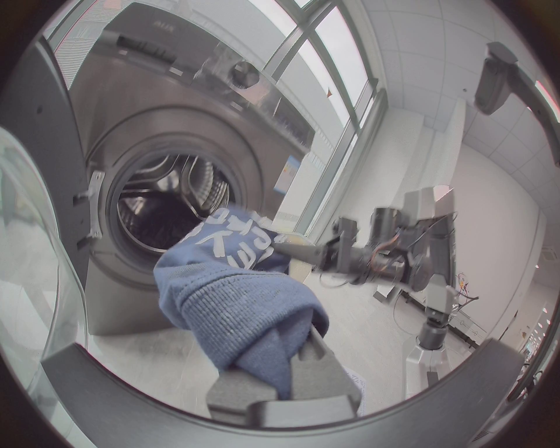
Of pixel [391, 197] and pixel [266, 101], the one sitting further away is pixel [391, 197].
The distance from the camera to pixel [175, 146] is 8.9 inches.
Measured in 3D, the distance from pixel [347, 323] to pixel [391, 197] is 77.6 inches.
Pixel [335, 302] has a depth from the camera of 43.4 inches.
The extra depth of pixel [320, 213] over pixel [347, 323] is 53.4 inches.
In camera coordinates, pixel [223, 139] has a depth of 11.2 inches.
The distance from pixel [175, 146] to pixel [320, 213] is 86.5 inches.
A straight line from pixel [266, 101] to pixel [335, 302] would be 52.1 inches long.
